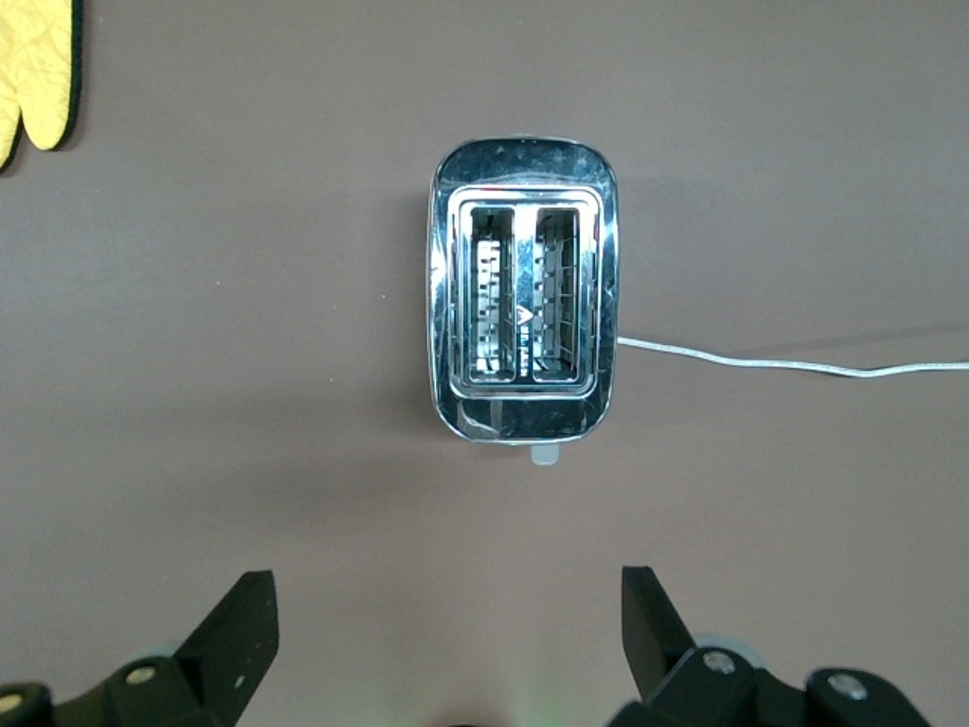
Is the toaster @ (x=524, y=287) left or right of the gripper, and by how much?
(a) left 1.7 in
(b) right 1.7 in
(b) right 1.7 in
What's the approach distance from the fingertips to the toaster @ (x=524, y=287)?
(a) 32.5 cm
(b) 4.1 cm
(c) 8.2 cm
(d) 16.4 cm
(a) 32.5 cm
